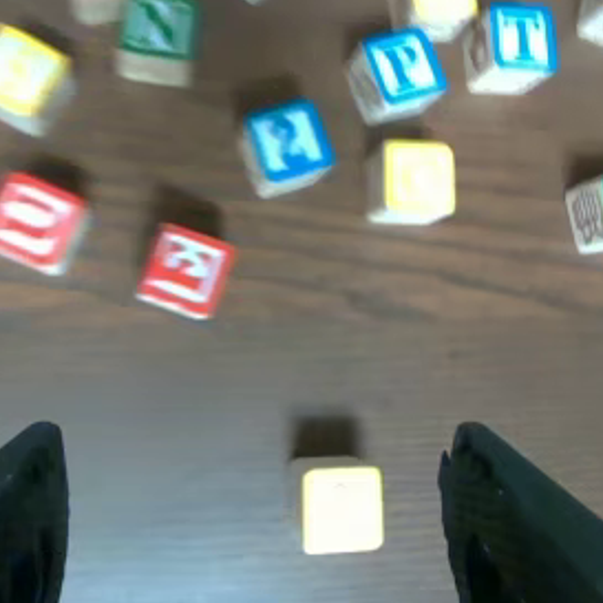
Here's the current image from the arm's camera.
> Suppose the right side of the image were blacked out. Would the yellow-topped cube near (411, 164) be hidden? Return JSON.
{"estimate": "yes"}
> For someone behind the camera facing the same way, is the yellow-faced cube near (14, 76) on their right-hand side? Return JSON.
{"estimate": "no"}
> After a horizontal flip of the picture, which one should I tell a viewer is the rightmost, the yellow-faced cube near (14, 76) or the red-edged block near (191, 257)? Return JSON.
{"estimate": "the yellow-faced cube"}
> Would a gripper entering from the left border of the photo reach the yellow-topped cube near (411, 164) sooner than one entering from the right border? Return JSON.
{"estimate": "no"}
